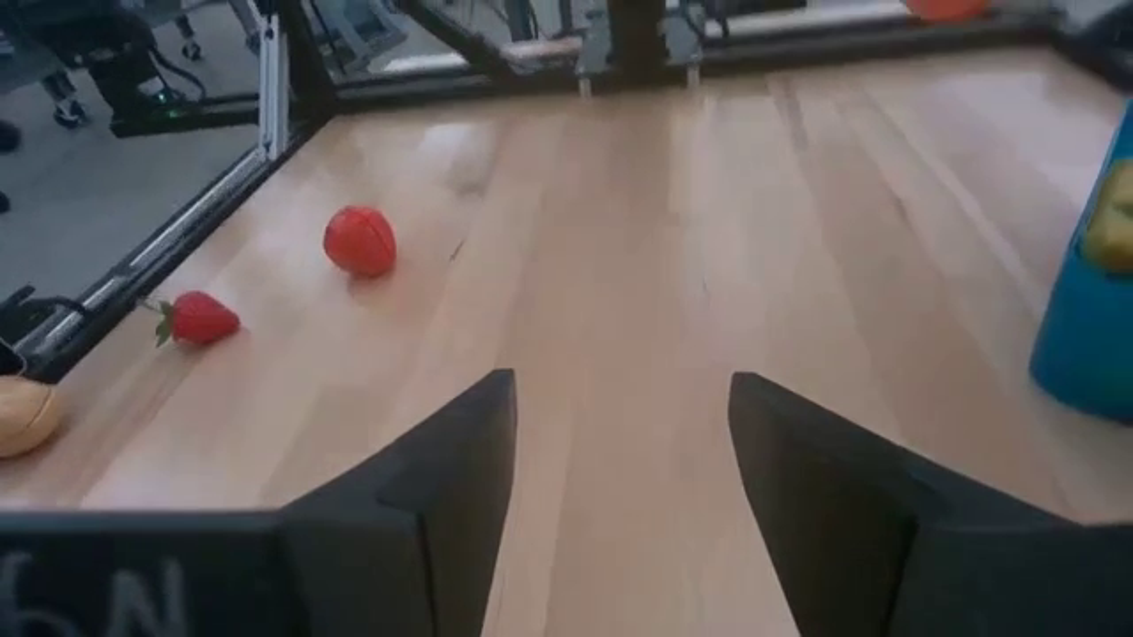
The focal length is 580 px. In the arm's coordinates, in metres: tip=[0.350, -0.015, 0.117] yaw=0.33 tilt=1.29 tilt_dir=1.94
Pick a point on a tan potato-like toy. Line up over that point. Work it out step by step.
Tan potato-like toy: at (29, 399)
Where the gripper would land: below the image
Gap right in the image ~ -0.308 m
Gap up in the image ~ 0.137 m
Image right, in the arm's axes = (cos(yaw), sin(yaw)) = (cos(0.33), sin(0.33)) = (0.946, 0.324)
Image up, in the arm's axes = (-sin(yaw), cos(yaw)) = (-0.324, 0.946)
Move = gap right * image right + gap up * image up = -0.308 * (0.946, 0.324) + 0.137 * (-0.324, 0.946) = (-0.336, 0.030) m
New position = tip + move = (0.350, -0.015) + (-0.336, 0.030) = (0.014, 0.015) m
Distance to move = sqrt((-0.336)**2 + 0.030**2) = 0.337 m
Lined up before the move (within 0.02 m)? 0.337 >= 0.02, so no
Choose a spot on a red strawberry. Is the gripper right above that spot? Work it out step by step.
Red strawberry: at (199, 321)
Where the gripper would land: below the image
Gap right in the image ~ -0.250 m
Gap up in the image ~ 0.202 m
Image right, in the arm's axes = (cos(yaw), sin(yaw)) = (cos(0.33), sin(0.33)) = (0.946, 0.324)
Image up, in the arm's axes = (-sin(yaw), cos(yaw)) = (-0.324, 0.946)
Move = gap right * image right + gap up * image up = -0.250 * (0.946, 0.324) + 0.202 * (-0.324, 0.946) = (-0.302, 0.110) m
New position = tip + move = (0.350, -0.015) + (-0.302, 0.110) = (0.048, 0.095) m
Distance to move = sqrt((-0.302)**2 + 0.110**2) = 0.321 m
Lined up (within 0.02 m)? 0.321 >= 0.02, so no
